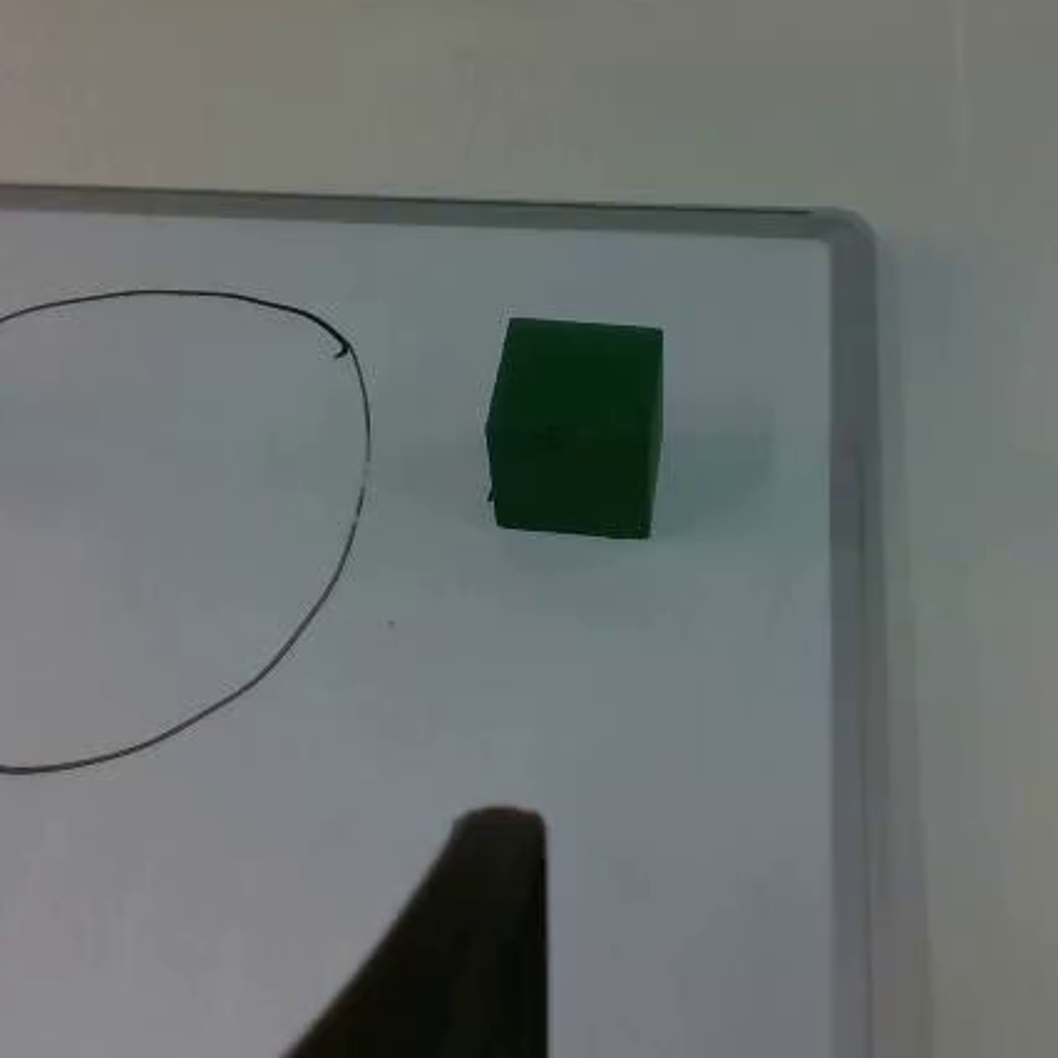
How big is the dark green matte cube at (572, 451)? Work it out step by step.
Actual size ≈ 6.6 cm
Opposite edges: (566, 532), (583, 324)
Size in pixels = √((583 - 566)² + (532 - 324)²) = 209 px
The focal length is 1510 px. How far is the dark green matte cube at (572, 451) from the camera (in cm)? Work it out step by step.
Depth = focal length · actual size / size in pixels = 1510 · 6.6 / 209 = 47.7 cm
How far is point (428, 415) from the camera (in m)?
0.53
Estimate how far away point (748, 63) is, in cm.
66.9
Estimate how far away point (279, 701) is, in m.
0.45
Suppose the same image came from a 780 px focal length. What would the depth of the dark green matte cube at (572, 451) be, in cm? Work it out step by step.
Depth = focal length · actual size / size in pixels = 780 · 6.6 / 209 = 24.6 cm
